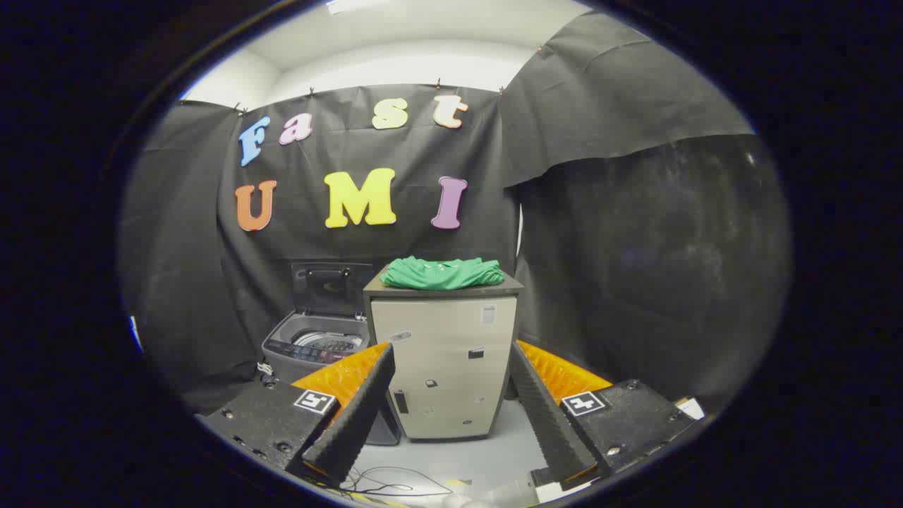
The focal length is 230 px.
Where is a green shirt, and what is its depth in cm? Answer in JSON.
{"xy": [415, 274], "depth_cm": 53.4}
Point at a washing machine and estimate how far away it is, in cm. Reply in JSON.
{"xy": [321, 334], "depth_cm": 71.0}
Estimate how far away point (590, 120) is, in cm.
45.7
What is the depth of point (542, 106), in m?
0.640
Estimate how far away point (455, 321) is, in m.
0.517
